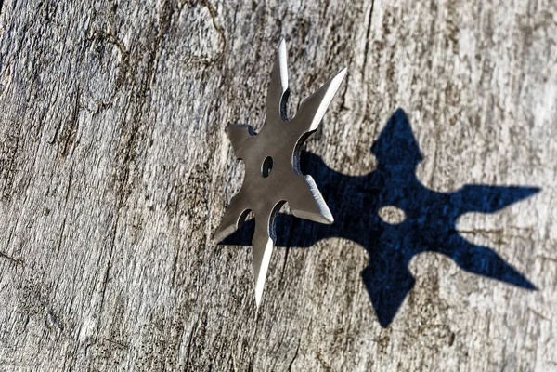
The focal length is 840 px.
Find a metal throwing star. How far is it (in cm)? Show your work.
Pixel: (276, 166)
Edges: (257, 306), (283, 40)
Apparent span = sqrt((283 - 257)^2 + (306 - 40)^2) = 267 px
Actual span ≈ 9.7 cm
Distance = focal length * actual span / apparent span = 840 * 9.7 / 267 = 30.5 cm
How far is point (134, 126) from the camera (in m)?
0.346
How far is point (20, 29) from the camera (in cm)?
34.6
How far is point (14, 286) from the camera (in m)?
0.335
